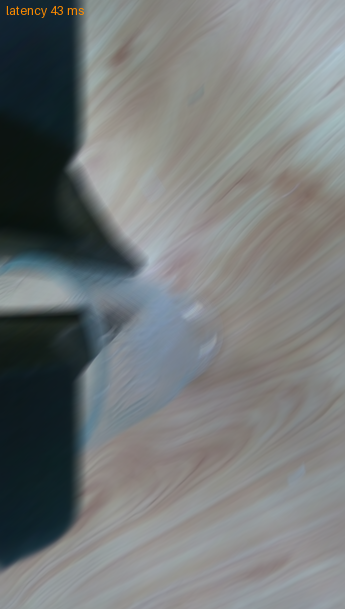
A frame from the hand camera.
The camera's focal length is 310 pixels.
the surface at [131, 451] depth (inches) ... 8.3
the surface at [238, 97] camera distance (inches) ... 7.5
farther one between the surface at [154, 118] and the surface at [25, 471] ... surface at [154, 118]
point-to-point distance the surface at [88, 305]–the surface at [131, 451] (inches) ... 6.3
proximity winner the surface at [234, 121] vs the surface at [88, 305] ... surface at [88, 305]
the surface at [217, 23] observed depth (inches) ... 7.8
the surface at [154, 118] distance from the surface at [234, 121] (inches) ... 2.3
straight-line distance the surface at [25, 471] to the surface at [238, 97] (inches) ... 8.8
